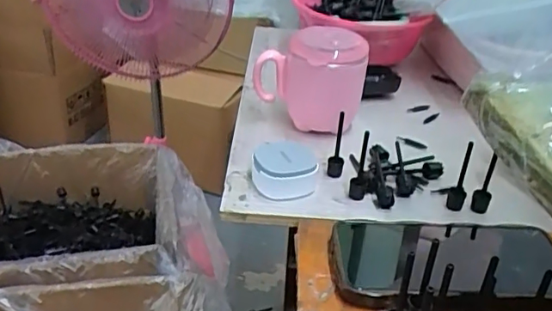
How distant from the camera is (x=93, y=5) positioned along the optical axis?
994mm

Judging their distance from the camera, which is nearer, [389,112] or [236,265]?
[389,112]

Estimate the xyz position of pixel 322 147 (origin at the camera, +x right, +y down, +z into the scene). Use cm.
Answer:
(4.7, -0.8, 56.1)

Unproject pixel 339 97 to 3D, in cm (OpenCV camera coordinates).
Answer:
(6.5, -6.0, 56.2)

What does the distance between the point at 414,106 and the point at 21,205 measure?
789 millimetres

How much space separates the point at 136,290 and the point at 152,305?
0.098ft

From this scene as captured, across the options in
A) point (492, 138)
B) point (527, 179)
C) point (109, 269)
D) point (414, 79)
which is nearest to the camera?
point (527, 179)

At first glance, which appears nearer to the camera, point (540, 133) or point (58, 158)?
point (540, 133)

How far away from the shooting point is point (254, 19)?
161.9cm

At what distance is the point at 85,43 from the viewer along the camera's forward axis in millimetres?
1008

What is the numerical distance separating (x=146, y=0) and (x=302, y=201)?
0.626 meters

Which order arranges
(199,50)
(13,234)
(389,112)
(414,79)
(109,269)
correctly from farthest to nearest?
(199,50) > (13,234) > (109,269) > (414,79) > (389,112)

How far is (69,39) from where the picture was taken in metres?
1.019

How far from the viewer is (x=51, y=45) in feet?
5.311

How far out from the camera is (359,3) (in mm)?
694

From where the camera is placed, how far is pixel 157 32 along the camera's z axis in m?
0.990

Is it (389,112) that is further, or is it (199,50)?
(199,50)

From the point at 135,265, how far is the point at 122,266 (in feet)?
0.059

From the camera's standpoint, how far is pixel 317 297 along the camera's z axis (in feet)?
1.200

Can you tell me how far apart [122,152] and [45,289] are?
1.224ft

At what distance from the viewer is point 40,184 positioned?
1.036 metres

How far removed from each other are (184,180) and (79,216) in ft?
0.689

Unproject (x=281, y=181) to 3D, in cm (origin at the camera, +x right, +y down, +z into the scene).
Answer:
(0.5, 2.2, 45.5)
